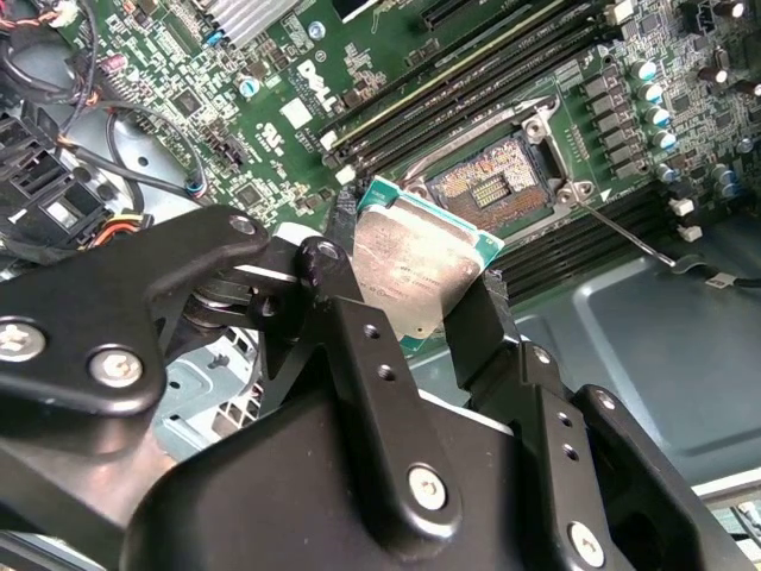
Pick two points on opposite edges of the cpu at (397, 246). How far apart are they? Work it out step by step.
Real size ≈ 4.3 cm
Endpoints: (357, 211), (459, 299)
Apparent size = sqrt((459 - 357)^2 + (299 - 211)^2) = 135 px
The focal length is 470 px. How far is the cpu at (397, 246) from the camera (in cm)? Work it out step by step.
Depth = focal length * real size / apparent size = 470 * 4.3 / 135 = 15.0 cm
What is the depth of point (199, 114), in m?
0.251
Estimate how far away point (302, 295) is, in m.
0.113
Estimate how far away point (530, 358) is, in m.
0.118
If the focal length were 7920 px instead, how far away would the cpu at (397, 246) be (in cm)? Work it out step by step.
Depth = focal length * real size / apparent size = 7920 * 4.3 / 135 = 252.3 cm
